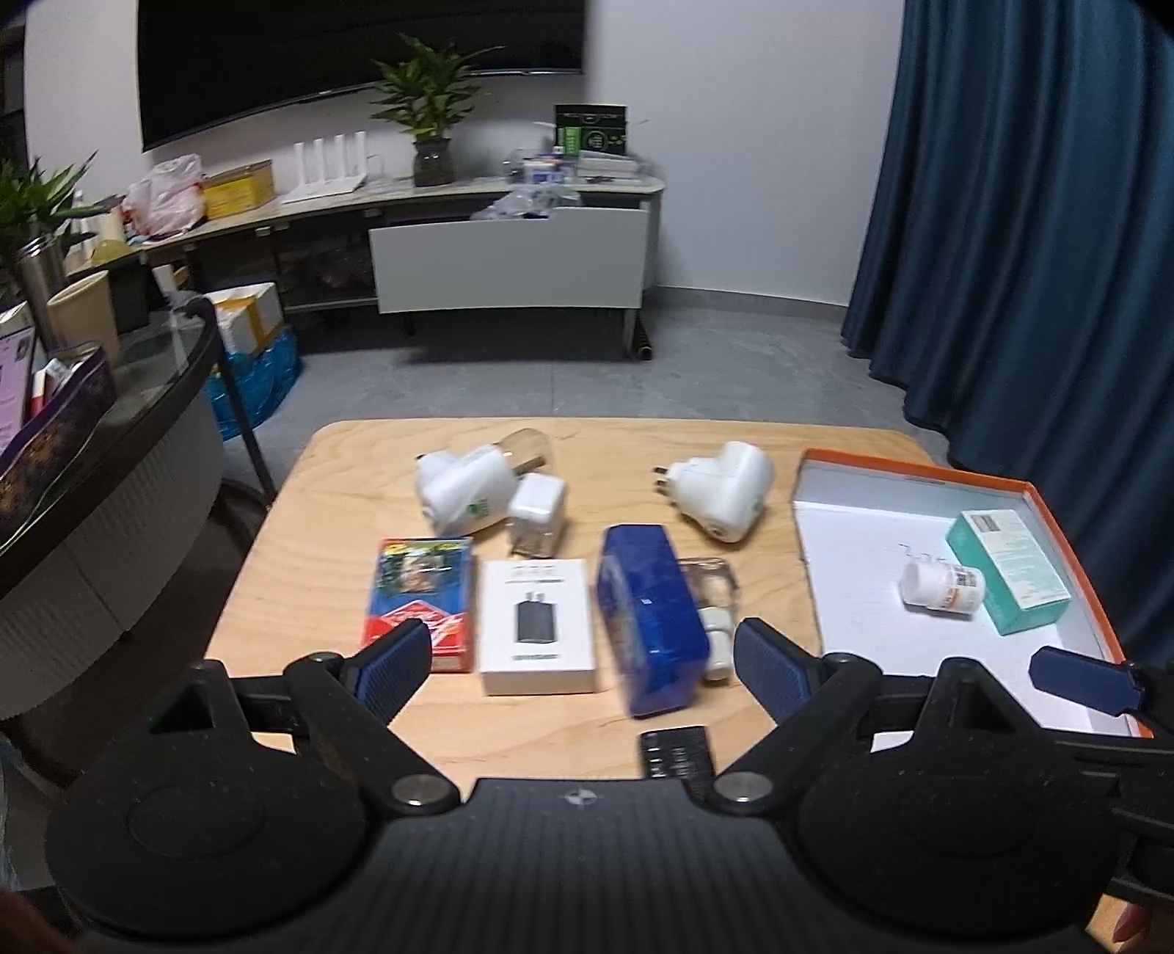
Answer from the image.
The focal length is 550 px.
Input: After a quarter turn to the right, which edge would the teal adhesive-bandage box located at (1029, 594) be closer to, the bottom or top?
Output: bottom
Input: If one arm comes in from the left edge of the photo and another from the right, which arm is farther from the teal adhesive-bandage box located at (1029, 594), left or right?
Output: left
